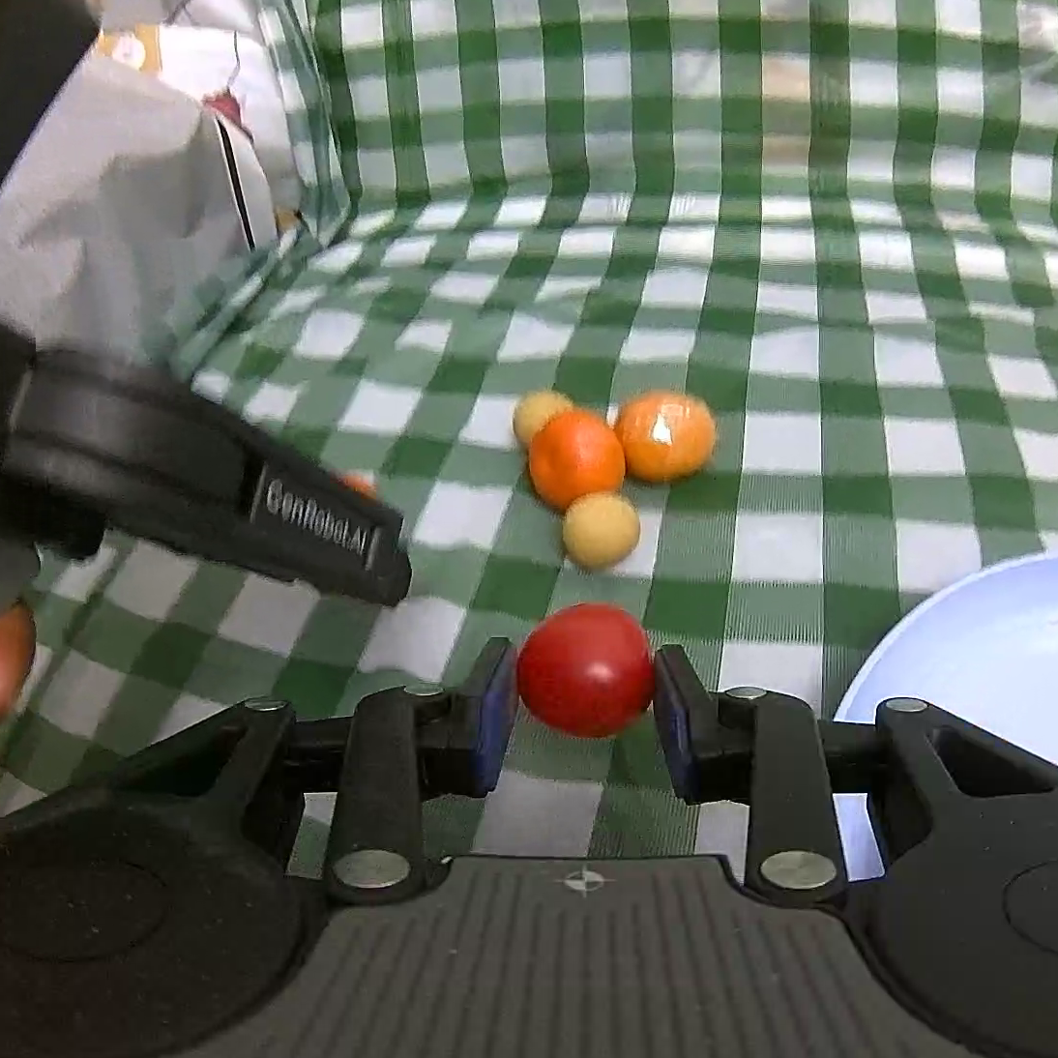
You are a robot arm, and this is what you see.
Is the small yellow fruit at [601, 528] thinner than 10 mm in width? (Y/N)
N.

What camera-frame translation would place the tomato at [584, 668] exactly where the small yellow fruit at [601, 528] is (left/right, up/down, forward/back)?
Right 5 mm, then up 20 mm, then forward 119 mm.

